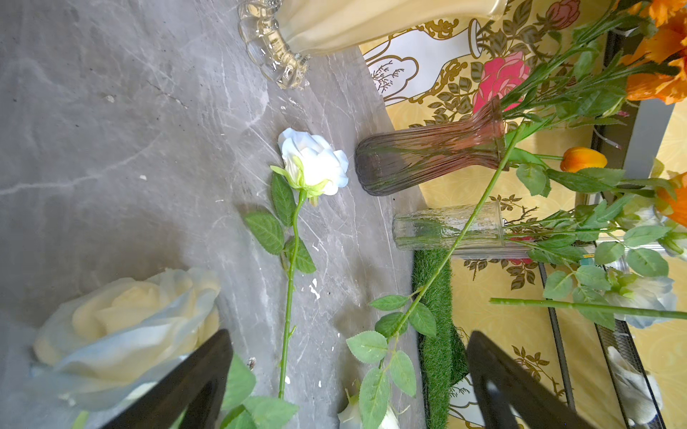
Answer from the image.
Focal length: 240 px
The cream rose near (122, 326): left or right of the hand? Left.
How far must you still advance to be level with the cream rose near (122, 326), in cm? 1.6 cm.
